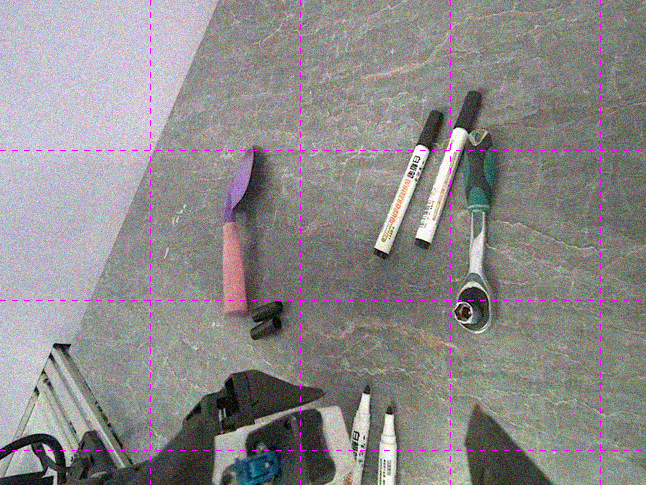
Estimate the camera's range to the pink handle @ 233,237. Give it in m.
0.428m

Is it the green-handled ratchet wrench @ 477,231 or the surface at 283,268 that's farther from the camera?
the surface at 283,268

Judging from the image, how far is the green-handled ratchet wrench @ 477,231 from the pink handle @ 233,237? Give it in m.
0.269m

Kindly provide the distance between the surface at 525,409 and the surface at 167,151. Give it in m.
0.603m

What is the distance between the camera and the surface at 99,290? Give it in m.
0.632m

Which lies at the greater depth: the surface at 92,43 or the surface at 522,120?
the surface at 92,43

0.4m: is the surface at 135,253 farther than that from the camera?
yes

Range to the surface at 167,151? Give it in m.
0.621m

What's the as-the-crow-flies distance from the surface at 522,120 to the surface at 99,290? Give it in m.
0.662m

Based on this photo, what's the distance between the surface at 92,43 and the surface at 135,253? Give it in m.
0.310m

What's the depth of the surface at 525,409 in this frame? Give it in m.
0.244m

